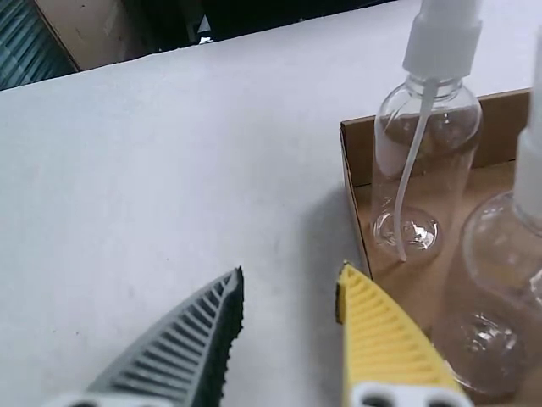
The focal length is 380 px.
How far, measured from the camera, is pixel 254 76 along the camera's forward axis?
0.467m

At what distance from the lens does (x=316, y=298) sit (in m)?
0.267

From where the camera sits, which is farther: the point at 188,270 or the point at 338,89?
the point at 338,89

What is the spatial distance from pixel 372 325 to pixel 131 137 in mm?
401

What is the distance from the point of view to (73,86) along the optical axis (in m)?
0.550

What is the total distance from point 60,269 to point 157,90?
261 mm

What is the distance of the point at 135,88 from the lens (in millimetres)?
507

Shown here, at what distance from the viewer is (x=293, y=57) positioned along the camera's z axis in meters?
0.476

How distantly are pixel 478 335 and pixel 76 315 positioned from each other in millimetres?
280

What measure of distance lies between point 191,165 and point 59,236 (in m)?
0.139

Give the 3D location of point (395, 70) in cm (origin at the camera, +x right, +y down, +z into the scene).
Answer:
(13.5, -14.6, 41.6)

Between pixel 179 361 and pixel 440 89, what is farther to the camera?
pixel 440 89

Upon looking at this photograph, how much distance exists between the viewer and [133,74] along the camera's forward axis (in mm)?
535

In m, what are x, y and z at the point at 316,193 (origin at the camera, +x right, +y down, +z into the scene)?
(0.039, -0.010, 0.329)

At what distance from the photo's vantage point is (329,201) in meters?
0.320

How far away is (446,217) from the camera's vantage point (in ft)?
0.779

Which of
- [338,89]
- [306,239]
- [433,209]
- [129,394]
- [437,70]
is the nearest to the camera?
[129,394]

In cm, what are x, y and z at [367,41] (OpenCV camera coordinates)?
(11.6, -19.7, 46.3)

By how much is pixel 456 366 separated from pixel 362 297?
0.499 ft

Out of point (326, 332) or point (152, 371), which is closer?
point (152, 371)

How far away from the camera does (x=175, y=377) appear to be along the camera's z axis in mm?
86

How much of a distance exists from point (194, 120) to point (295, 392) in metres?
0.308

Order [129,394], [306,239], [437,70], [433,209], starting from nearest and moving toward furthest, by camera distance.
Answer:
[129,394]
[437,70]
[433,209]
[306,239]
